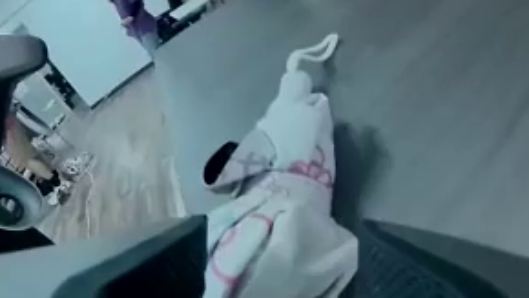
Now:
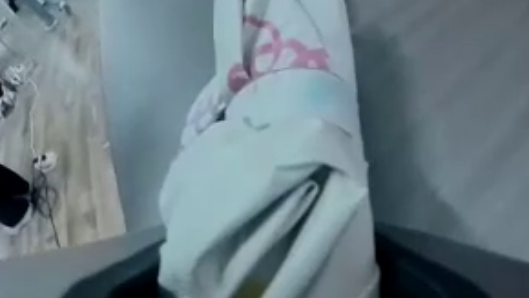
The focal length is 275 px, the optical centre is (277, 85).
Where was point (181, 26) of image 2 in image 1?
[234, 117]
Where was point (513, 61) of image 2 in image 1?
[487, 104]
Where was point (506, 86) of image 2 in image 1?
[481, 125]
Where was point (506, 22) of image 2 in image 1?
[481, 75]
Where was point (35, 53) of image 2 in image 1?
[91, 147]
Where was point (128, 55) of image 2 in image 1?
[194, 142]
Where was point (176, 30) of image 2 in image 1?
[230, 120]
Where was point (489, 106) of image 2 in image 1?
[467, 143]
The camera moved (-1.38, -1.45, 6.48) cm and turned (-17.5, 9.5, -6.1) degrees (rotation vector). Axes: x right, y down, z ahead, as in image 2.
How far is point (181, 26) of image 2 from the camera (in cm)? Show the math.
Same point in image 1: (234, 117)
Lens distortion: small
Corrected for the turn = (234, 117) rotated by (17.5, -9.5, 6.1) degrees = (186, 24)
Parallax in x = 186 - 181 = 5 px, too small to triangulate
Estimated depth ~ 25.2 cm
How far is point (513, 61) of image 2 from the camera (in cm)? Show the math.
Same point in image 1: (487, 104)
Lens distortion: too large to triangulate
Estimated depth ~ 13.4 cm
